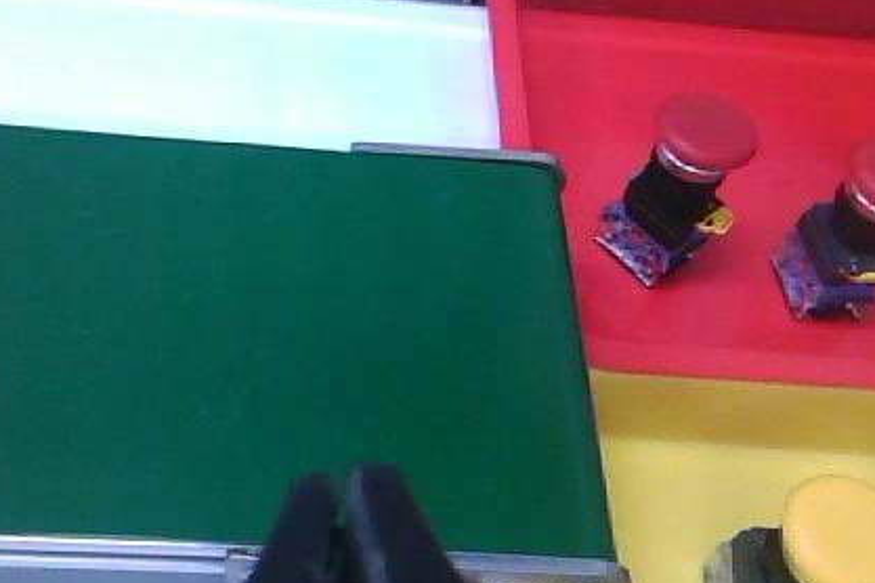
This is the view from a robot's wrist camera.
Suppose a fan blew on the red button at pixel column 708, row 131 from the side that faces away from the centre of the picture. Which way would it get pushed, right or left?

left

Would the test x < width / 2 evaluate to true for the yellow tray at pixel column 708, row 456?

no

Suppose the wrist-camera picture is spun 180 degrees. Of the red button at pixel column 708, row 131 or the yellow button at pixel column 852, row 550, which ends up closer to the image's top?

the yellow button

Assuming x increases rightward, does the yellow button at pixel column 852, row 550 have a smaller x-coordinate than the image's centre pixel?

no

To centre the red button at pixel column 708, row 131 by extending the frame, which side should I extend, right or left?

right

